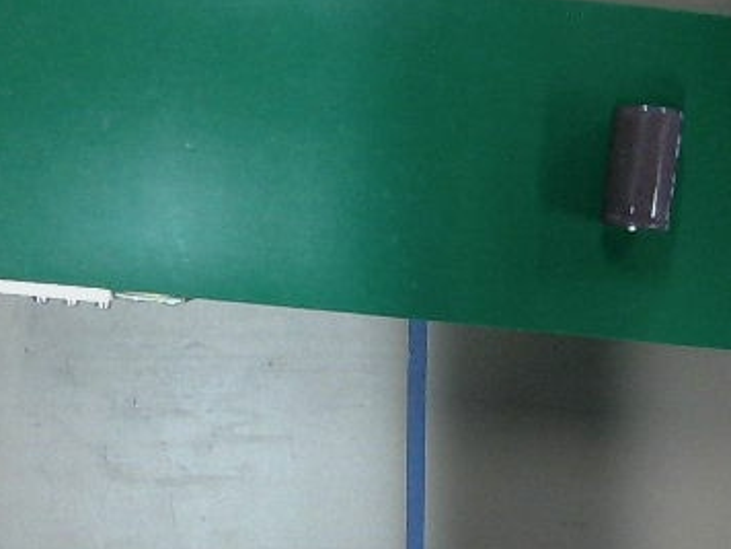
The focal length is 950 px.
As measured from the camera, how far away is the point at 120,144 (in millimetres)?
433

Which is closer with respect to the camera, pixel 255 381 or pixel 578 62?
pixel 578 62

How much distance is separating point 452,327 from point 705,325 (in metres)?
0.134

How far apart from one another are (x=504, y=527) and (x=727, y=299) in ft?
0.586

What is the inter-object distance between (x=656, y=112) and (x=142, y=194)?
23.1 cm

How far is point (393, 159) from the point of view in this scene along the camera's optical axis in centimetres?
43.1

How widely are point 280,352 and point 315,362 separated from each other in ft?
0.064

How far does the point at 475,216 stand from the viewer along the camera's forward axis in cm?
43.2

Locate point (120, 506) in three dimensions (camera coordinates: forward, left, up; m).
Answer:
(0.523, 0.134, -0.127)

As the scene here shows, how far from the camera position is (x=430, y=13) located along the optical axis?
42.6cm

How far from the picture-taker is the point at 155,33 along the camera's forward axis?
0.429m

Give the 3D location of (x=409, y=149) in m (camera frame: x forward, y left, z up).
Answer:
(0.431, -0.020, 0.057)

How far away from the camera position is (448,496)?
51.7cm

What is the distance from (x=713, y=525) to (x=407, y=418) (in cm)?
17.9

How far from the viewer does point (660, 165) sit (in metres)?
0.411

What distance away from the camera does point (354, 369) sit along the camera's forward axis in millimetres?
512

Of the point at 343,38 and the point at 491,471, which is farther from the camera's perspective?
the point at 491,471

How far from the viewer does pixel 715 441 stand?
0.511 m

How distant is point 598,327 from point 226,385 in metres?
0.202

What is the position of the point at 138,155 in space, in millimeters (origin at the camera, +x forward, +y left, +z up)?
(433, 102, 54)

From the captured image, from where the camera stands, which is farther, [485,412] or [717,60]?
[485,412]
